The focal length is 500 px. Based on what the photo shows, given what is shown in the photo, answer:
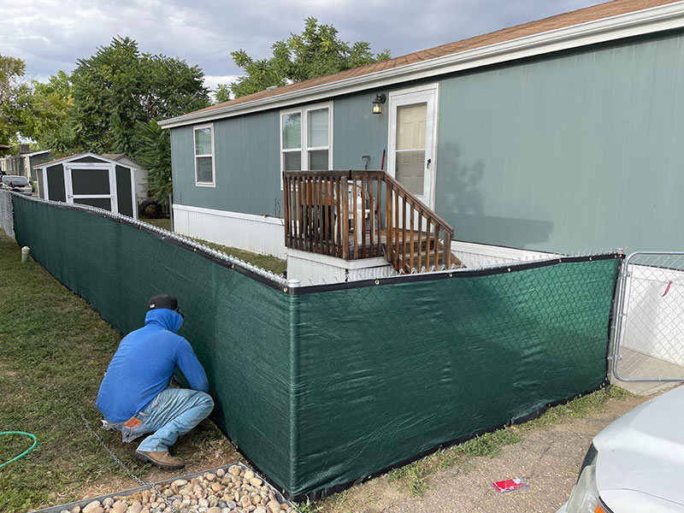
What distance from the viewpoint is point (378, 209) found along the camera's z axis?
545 cm

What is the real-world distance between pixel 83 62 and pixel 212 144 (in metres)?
19.0

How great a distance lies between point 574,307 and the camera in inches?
146

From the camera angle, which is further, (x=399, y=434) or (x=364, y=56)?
(x=364, y=56)

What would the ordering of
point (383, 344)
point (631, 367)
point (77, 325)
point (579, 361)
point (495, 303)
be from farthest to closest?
point (77, 325) → point (631, 367) → point (579, 361) → point (495, 303) → point (383, 344)

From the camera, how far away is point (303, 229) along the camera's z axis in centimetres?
626

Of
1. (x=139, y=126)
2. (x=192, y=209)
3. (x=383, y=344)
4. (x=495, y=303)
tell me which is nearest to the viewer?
(x=383, y=344)

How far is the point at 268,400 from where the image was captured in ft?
8.46

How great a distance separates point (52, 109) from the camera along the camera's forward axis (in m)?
17.5

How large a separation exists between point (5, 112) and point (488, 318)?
16554 mm

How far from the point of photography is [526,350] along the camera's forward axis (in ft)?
11.2

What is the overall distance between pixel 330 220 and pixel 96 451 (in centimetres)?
341

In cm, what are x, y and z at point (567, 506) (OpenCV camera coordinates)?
(78, 86, 174)

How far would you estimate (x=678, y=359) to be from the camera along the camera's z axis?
15.2ft

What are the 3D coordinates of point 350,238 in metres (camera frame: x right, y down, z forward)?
(0.11, -0.21, 6.02)

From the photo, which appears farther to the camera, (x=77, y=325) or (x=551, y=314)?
(x=77, y=325)

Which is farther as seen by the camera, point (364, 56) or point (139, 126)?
point (364, 56)

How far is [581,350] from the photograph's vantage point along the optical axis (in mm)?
3811

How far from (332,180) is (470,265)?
2.15 metres

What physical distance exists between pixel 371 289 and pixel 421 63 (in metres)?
4.81

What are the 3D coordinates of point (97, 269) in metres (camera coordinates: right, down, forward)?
(-2.83, 0.15, 5.82)

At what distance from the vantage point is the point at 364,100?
7703mm

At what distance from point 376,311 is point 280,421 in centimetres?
72
